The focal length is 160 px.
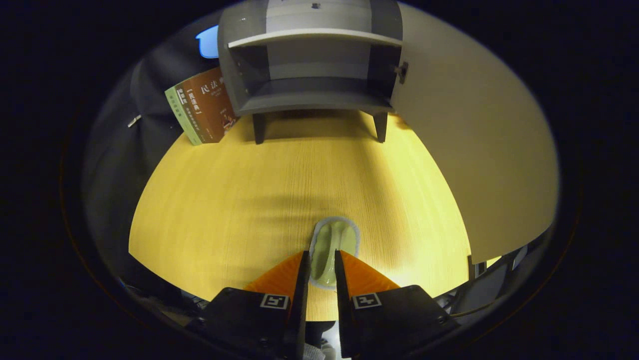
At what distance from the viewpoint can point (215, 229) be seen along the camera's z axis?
0.601ft

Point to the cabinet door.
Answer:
(474, 140)

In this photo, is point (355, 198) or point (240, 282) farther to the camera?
point (355, 198)

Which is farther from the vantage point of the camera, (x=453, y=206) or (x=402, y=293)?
(x=453, y=206)

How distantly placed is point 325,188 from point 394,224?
0.363 ft

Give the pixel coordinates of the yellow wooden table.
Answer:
(225, 200)

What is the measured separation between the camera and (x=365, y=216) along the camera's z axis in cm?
20.4

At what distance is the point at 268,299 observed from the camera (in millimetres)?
61

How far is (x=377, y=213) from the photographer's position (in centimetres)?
20.6

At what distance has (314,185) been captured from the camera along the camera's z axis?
9.02 inches

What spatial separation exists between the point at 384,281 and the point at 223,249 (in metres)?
0.190

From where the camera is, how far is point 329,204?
8.35 inches

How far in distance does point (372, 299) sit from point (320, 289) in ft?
0.370

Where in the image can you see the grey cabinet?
(309, 60)

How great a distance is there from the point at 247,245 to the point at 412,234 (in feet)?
0.698

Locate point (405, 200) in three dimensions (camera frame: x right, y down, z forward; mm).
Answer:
(120, 24, 218)

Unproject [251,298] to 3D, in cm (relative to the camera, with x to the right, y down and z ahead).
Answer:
(-3.7, 6.6, 5.9)

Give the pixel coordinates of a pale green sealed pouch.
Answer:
[334, 245]

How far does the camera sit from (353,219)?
20.1cm

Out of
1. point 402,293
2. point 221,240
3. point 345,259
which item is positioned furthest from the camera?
point 221,240

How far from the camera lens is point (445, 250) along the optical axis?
171mm
